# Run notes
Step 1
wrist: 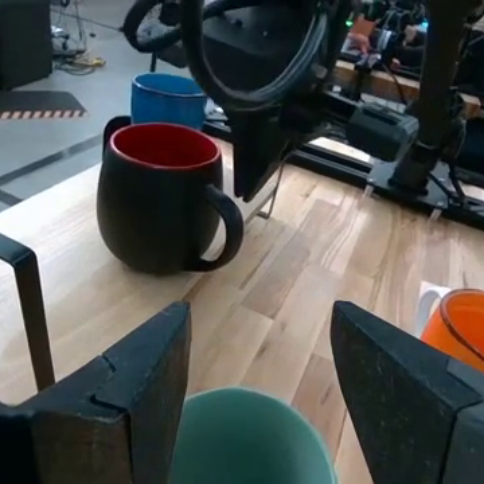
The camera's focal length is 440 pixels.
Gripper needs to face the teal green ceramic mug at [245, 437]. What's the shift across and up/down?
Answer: Slide 0.001 m left and 0.124 m down.
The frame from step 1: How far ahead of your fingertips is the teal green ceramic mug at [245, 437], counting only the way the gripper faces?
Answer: Approximately 0.091 m.
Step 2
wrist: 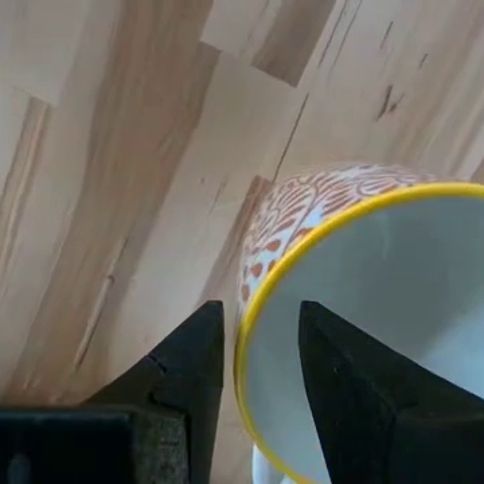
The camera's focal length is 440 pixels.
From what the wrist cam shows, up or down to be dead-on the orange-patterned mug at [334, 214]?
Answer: It has to go up to point at the orange-patterned mug at [334, 214].
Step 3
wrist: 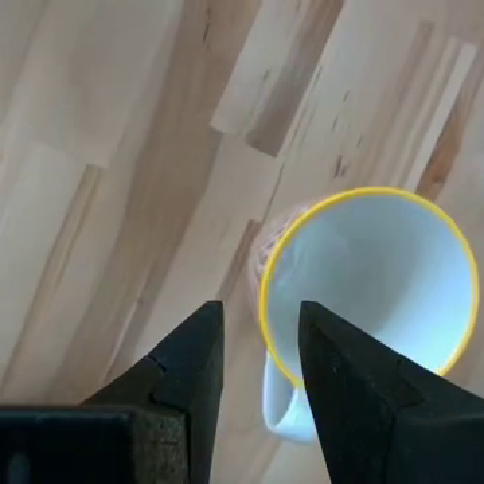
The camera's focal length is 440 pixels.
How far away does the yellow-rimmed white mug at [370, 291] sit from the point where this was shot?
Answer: Somewhere near 0.272 m.
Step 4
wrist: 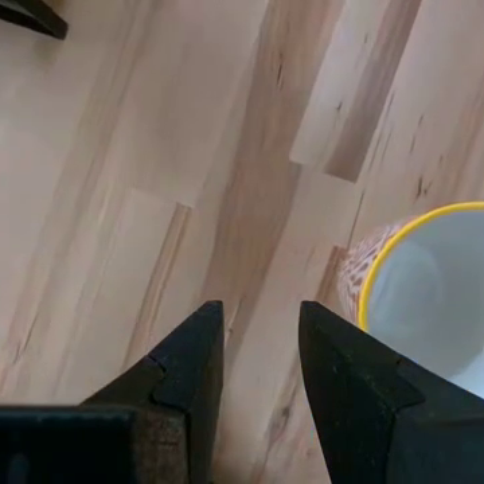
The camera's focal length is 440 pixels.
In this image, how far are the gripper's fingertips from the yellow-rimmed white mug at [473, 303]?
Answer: Something like 0.206 m.
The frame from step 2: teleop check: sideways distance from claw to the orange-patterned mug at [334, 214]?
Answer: About 0.013 m right.
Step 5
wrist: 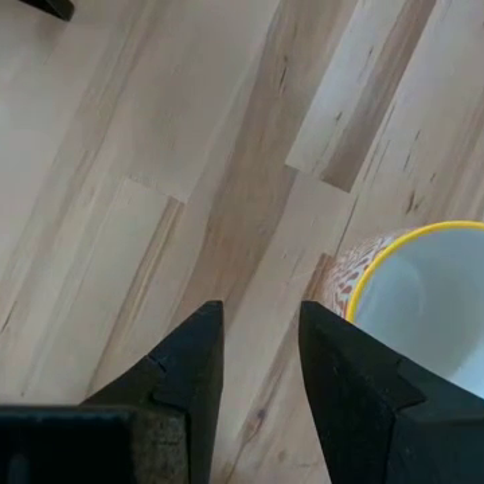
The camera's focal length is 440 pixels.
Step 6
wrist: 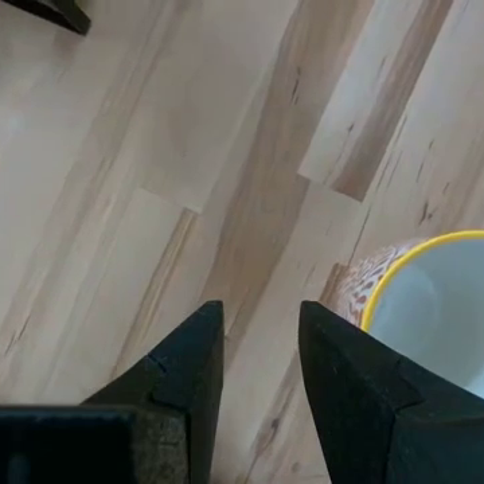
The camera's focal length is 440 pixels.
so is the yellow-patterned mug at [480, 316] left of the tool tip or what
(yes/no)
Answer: no
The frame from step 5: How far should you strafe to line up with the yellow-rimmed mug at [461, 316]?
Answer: Estimate: 0.133 m right.
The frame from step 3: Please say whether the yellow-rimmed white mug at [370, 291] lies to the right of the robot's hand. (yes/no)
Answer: yes
